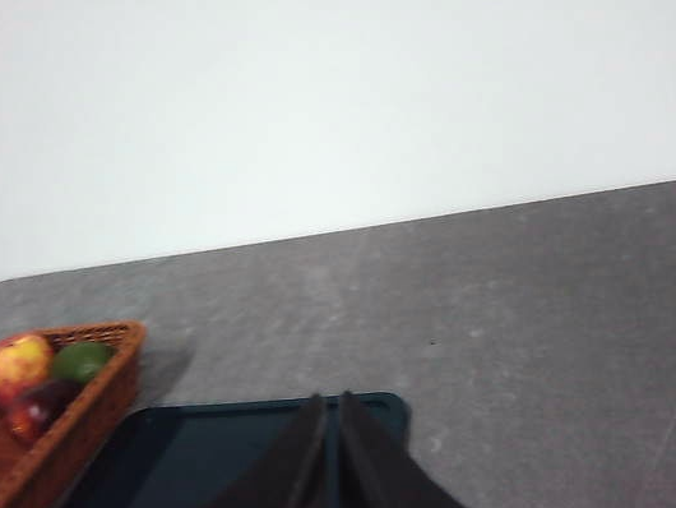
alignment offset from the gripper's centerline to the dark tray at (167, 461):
left: 13 centimeters, then down: 24 centimeters
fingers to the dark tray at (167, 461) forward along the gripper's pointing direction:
28 centimeters
